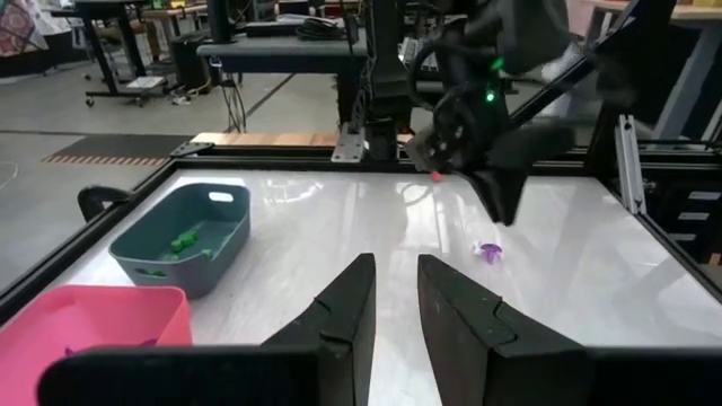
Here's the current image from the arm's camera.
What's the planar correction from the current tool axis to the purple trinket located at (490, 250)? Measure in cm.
14.0 to the right, then 14.4 down
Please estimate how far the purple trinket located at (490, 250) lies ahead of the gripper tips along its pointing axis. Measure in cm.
29.8
